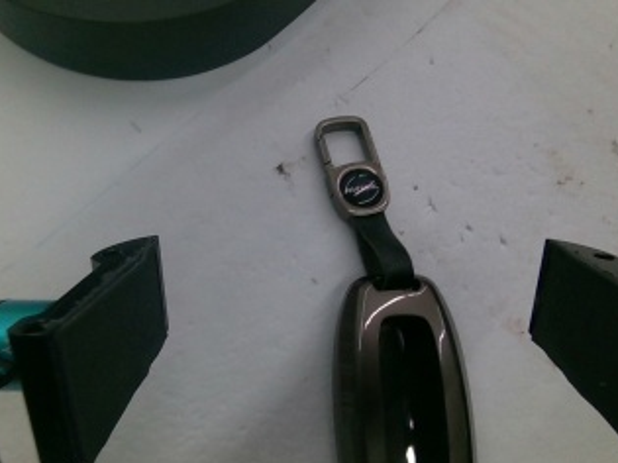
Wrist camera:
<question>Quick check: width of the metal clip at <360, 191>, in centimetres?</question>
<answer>2</answer>
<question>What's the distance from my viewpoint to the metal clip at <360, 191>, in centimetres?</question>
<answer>15</answer>
